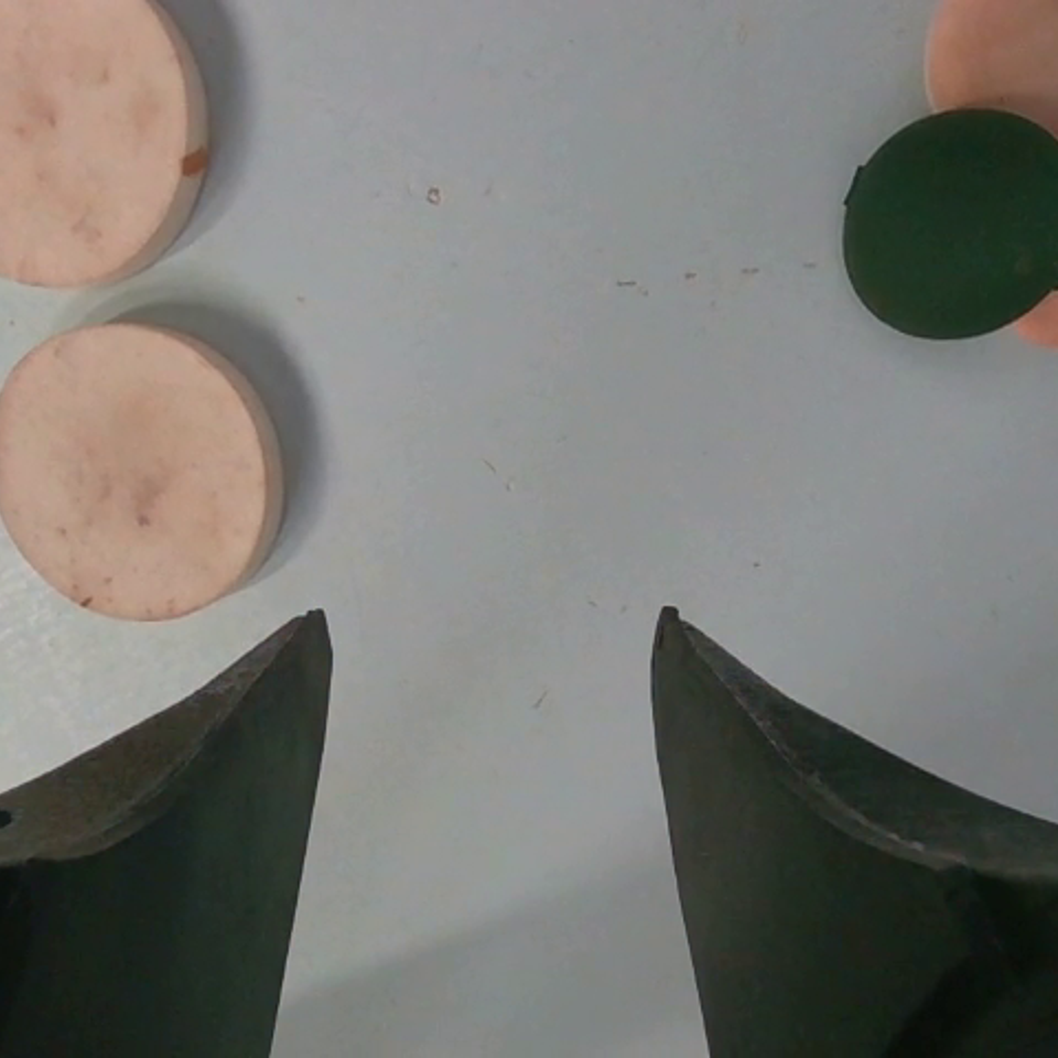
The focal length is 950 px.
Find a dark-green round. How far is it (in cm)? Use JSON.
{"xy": [966, 199], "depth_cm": 21.6}
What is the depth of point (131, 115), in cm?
25.1
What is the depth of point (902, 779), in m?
0.09
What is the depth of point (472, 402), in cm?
26.4
